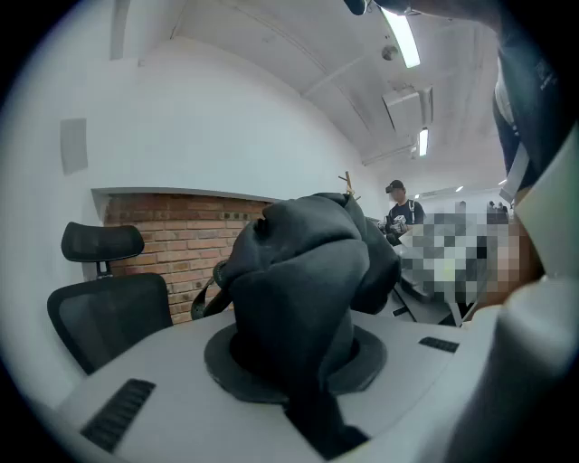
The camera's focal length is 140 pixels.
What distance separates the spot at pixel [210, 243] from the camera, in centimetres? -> 75.6 centimetres.
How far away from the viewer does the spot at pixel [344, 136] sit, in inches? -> 90.1 inches.
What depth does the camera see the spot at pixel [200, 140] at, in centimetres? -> 59.7 centimetres.
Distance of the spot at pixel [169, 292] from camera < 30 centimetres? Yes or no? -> No.
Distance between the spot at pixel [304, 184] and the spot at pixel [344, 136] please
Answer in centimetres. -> 208.1 centimetres.
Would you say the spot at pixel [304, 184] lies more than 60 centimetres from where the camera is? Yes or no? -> Yes.
